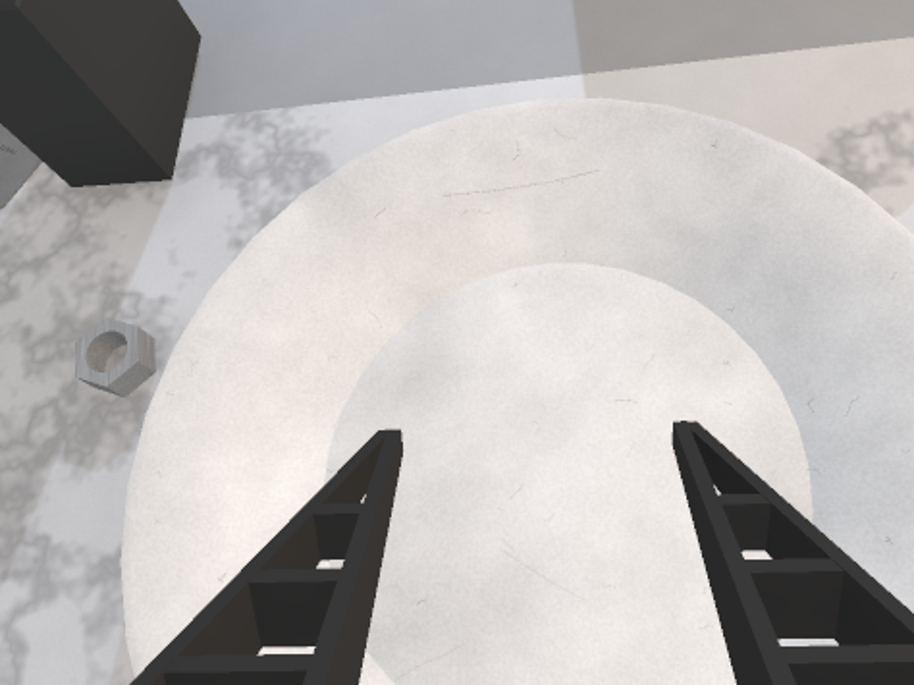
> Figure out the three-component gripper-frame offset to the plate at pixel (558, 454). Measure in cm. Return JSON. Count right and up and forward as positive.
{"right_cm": 0.8, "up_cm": -4.4, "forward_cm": 6.2}
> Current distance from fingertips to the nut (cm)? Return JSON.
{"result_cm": 16.3}
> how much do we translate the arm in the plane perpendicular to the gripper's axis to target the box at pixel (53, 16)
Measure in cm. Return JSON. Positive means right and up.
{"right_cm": -12.6, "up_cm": 6.1}
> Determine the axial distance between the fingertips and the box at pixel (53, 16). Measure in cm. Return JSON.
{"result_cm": 10.5}
